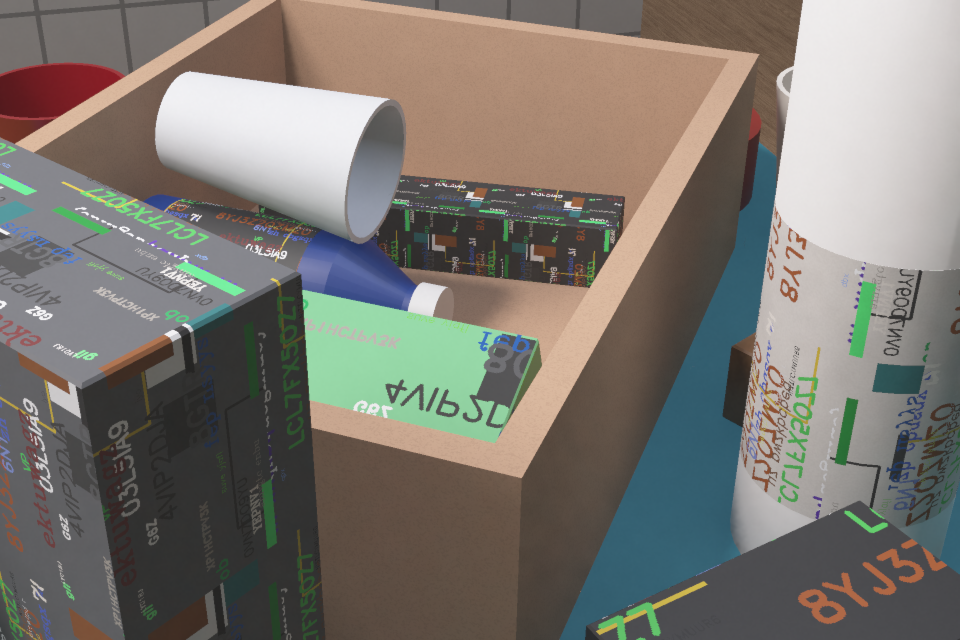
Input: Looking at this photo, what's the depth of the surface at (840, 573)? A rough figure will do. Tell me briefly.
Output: I'd say 44 cm.
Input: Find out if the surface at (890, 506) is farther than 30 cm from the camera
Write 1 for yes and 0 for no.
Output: 1
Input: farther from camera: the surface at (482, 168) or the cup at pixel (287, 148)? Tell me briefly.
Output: the surface at (482, 168)
